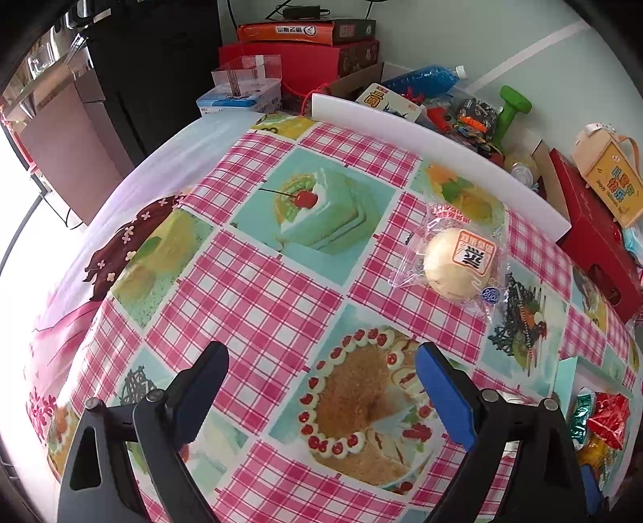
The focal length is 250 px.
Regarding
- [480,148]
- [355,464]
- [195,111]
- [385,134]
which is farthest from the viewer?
[195,111]

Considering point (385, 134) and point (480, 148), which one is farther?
point (480, 148)

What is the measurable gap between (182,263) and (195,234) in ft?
0.099

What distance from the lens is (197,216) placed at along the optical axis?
0.702 feet

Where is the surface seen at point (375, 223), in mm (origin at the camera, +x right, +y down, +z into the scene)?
(49, -48, 214)

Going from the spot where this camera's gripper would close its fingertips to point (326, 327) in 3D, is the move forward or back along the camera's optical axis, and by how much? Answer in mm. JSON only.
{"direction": "forward", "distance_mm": 47}

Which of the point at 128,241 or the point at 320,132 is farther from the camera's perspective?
the point at 320,132

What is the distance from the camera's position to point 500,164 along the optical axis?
12.14 inches

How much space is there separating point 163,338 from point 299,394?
0.119 metres

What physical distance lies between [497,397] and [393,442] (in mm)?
109

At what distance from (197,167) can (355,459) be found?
0.326 m

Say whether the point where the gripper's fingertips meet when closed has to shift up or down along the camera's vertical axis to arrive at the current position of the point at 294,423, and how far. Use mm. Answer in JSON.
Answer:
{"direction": "down", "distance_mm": 66}

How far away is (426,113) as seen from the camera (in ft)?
1.146

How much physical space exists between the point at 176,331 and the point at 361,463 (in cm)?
17.4

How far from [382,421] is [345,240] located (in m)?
0.148

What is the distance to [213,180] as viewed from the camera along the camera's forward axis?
0.757 ft

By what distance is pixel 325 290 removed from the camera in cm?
19.0

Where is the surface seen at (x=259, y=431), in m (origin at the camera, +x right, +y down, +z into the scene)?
(-0.043, 0.108, 0.145)

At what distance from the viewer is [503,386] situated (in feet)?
0.518

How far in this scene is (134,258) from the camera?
19.8cm

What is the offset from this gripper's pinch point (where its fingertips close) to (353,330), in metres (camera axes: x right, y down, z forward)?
(0.024, 0.005, 0.047)

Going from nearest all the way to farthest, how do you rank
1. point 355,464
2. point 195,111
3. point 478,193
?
point 355,464
point 478,193
point 195,111

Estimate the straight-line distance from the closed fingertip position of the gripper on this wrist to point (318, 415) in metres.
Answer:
0.064

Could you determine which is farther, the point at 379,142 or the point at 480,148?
the point at 480,148

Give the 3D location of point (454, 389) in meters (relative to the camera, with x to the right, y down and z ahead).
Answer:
(0.049, 0.042, 0.074)

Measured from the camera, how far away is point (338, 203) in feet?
0.722

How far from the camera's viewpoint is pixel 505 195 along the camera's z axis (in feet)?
0.779
